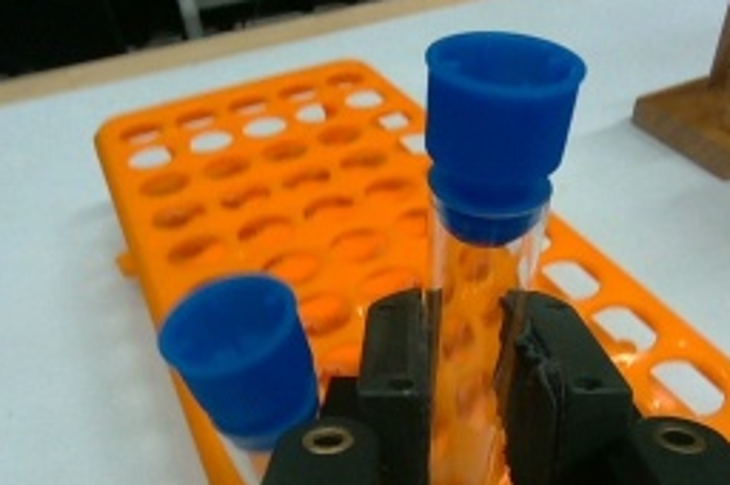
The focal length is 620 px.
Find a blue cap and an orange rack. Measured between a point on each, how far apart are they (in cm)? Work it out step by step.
Blue cap: at (232, 340), depth: about 6.3 cm
Orange rack: at (266, 172), depth: about 22.3 cm
Gap in the image plane: about 6.5 cm
Depth gap = 22.3 - 6.3 = 16.0 cm
Straight-line distance = sqrt(gap in the image plane^2 + depth gap^2) = sqrt(6.5^2 + 16.0^2) = 17.3 cm
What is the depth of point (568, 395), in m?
0.073
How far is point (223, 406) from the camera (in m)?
0.066
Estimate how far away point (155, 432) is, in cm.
20.4
